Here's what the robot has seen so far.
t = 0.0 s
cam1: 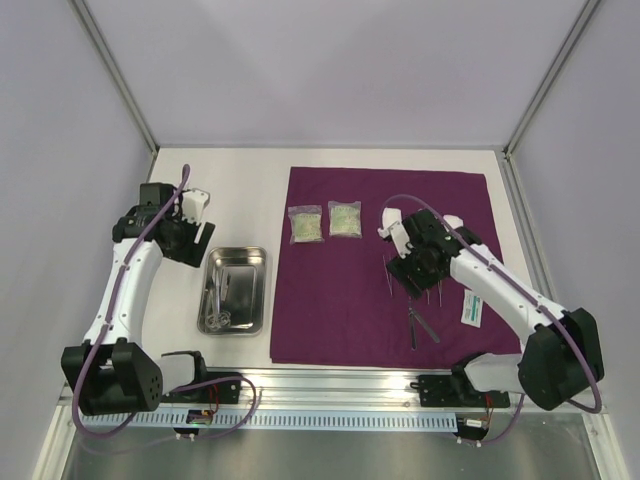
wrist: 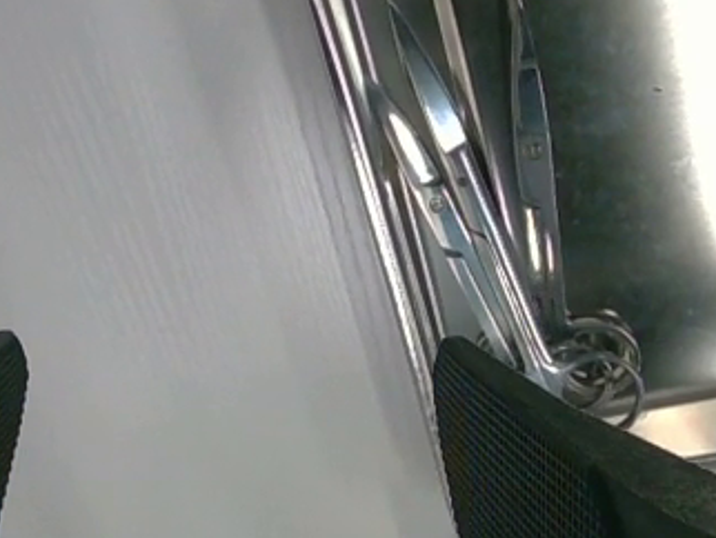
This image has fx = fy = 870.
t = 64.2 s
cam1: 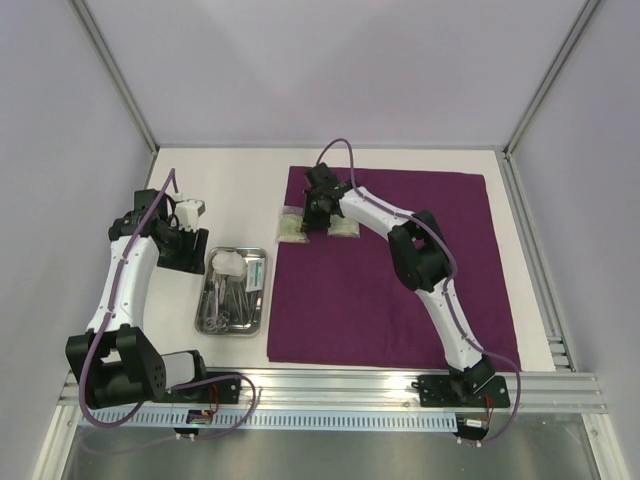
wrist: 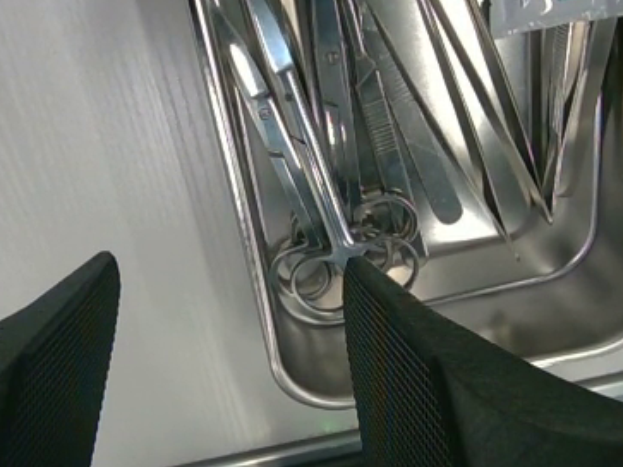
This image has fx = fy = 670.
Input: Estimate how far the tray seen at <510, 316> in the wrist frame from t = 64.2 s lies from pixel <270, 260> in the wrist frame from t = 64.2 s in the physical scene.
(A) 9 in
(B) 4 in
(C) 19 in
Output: B
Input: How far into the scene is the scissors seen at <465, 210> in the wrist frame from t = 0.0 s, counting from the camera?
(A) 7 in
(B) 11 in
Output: B
